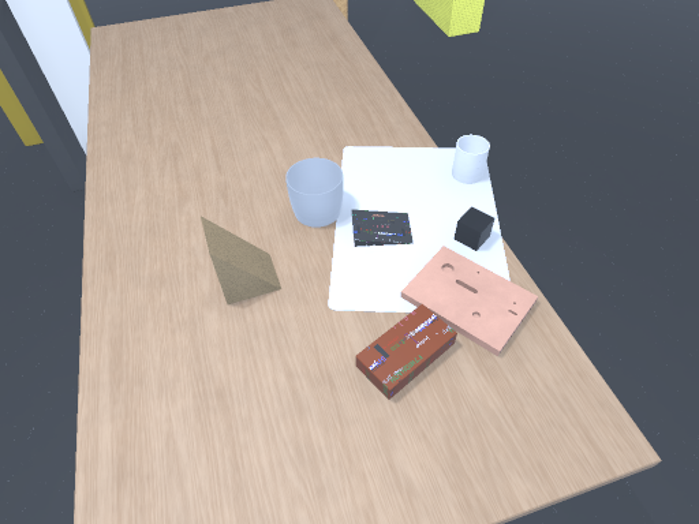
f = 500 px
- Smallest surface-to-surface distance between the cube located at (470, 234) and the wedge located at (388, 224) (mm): 87
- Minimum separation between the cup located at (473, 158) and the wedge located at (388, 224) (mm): 164
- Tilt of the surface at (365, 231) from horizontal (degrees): 9
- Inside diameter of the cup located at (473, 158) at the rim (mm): 69
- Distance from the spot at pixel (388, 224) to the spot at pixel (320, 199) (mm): 162
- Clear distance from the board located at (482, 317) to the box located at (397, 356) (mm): 10
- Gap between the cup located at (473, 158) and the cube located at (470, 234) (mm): 135
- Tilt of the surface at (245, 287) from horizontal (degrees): 90
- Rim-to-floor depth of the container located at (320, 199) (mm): 99
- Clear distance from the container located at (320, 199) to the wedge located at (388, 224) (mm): 23
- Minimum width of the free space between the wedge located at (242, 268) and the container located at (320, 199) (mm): 105
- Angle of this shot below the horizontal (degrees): 50
